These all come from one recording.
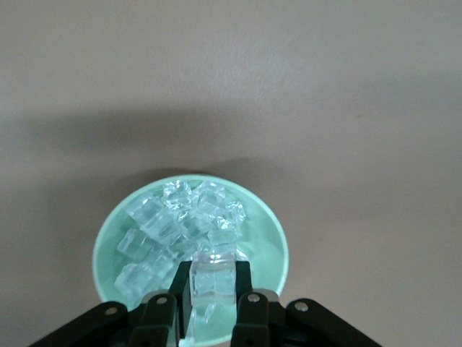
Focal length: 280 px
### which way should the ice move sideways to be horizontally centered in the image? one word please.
right

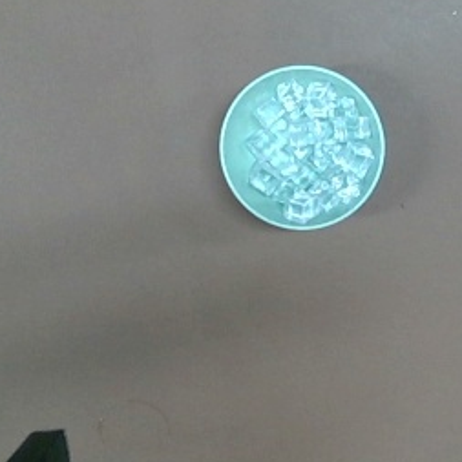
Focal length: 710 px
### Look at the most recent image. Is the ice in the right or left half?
right

